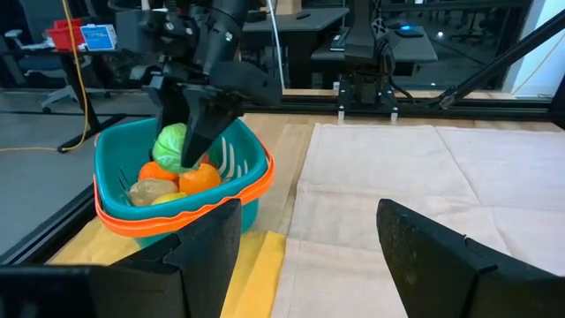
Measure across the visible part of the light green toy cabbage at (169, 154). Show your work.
Actual span ≈ 4.7 cm
Edges: (168, 126), (171, 171)
Span in the image = √((171 - 168)² + (171 - 126)²) = 45 px
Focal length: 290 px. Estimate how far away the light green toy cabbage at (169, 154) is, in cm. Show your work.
Distance = focal length × actual span / span in the image = 290 × 4.7 / 45 = 30.3 cm
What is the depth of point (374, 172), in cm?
42.3
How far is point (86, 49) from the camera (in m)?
1.845
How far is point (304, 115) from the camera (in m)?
0.621
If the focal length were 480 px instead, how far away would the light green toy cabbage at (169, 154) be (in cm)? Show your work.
Distance = focal length × actual span / span in the image = 480 × 4.7 / 45 = 50.1 cm
